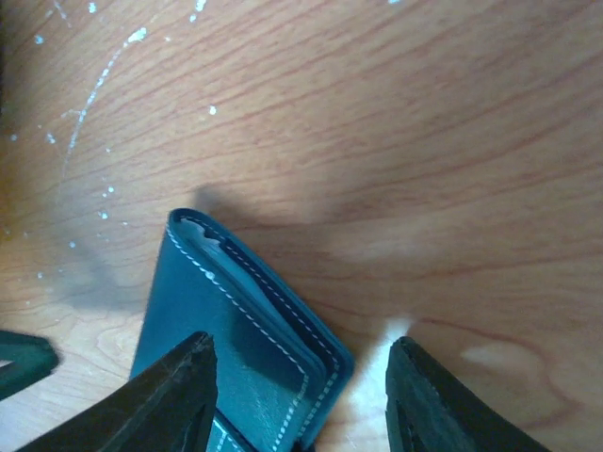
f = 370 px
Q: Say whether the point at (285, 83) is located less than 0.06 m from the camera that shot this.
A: no
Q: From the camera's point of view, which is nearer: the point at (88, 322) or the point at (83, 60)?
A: the point at (83, 60)
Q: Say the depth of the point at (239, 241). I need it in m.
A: 0.118 m
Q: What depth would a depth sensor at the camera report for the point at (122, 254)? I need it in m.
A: 0.167 m
